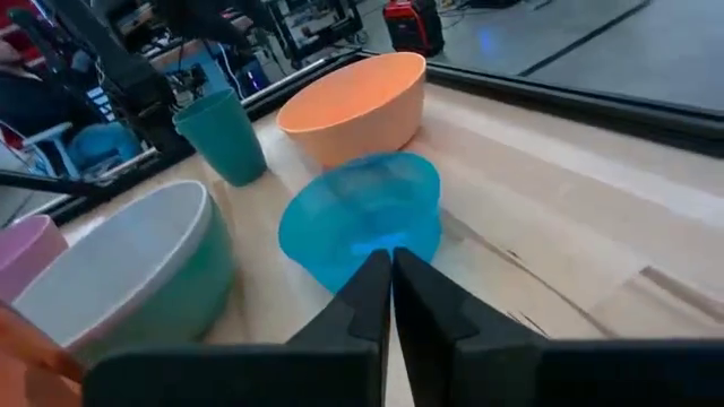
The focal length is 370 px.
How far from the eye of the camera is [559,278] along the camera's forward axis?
7.99 inches

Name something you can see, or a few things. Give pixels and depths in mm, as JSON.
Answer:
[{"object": "blue bowl", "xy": [364, 221], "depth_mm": 303}]

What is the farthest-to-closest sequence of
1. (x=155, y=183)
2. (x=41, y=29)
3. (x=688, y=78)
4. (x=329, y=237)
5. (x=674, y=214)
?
(x=41, y=29) > (x=688, y=78) > (x=155, y=183) > (x=329, y=237) > (x=674, y=214)

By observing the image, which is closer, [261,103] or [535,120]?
[535,120]

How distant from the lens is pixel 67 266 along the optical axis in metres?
0.30

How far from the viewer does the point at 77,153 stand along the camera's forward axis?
1961 millimetres

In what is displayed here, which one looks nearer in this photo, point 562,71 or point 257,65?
point 562,71

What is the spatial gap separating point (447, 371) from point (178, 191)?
0.31 metres

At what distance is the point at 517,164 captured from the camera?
29.2 centimetres

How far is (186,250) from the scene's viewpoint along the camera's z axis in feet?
0.77

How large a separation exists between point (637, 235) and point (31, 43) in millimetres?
2456

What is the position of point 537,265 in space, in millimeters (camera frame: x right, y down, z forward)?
(103, 36, 214)

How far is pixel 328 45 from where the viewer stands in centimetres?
332.8

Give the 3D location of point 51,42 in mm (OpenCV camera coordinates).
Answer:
(-1501, -781, 1759)

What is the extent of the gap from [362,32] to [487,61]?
1.72m

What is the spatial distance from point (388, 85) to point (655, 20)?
7.208ft

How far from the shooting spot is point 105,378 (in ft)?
0.11

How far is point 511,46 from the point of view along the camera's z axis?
2.09 m
